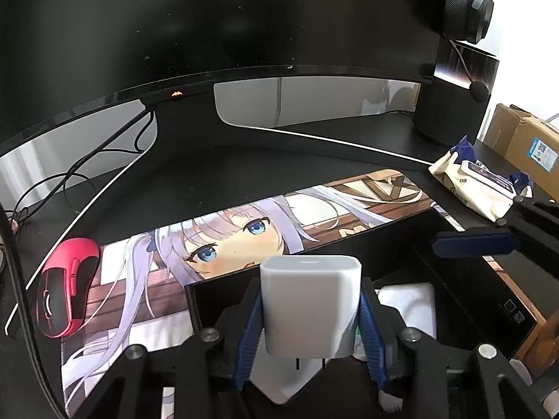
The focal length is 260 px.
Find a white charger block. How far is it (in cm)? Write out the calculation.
Location: (311, 294)
Endpoints: (263, 306), (358, 307)
Apparent size = sqrt((358 - 263)^2 + (307 - 306)^2) = 95 px
Real size ≈ 3.9 cm
Depth = focal length * real size / apparent size = 260 * 3.9 / 95 = 10.7 cm
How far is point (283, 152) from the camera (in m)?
0.364
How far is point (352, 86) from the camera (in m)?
0.475
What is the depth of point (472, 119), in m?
0.378
